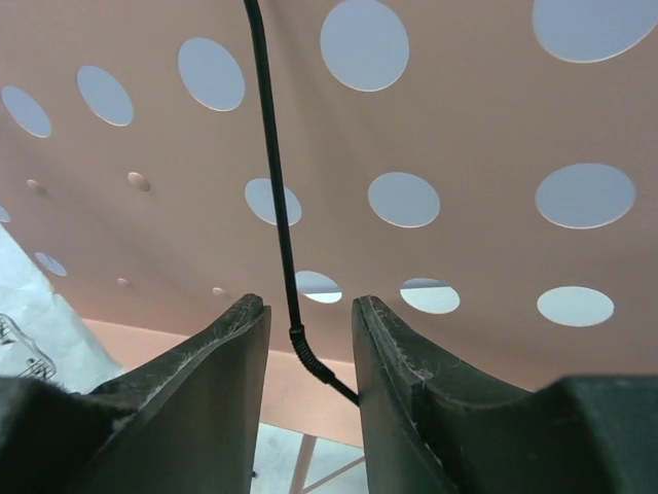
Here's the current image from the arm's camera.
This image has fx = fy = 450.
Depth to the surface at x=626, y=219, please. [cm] 10.4cm
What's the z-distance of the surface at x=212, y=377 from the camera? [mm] 78mm
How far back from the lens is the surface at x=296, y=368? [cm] 21.8cm
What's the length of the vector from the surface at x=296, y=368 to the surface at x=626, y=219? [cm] 15.7cm
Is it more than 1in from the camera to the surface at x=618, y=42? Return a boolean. True
